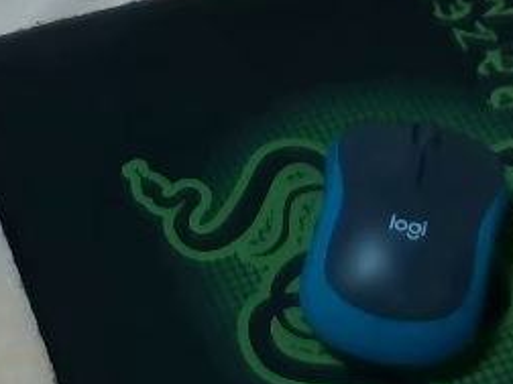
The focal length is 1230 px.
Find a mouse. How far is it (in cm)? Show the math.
Position in the image: (400, 252)
Endpoints: (318, 225), (491, 263)
Size in the image = √((491 - 318)² + (263 - 225)²) = 177 px
Real size ≈ 5.2 cm
Distance from the camera = focal length × real size / size in the image = 1230 × 5.2 / 177 = 36.1 cm
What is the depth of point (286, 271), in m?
0.406
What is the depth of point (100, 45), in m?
0.460
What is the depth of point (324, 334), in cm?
38.1
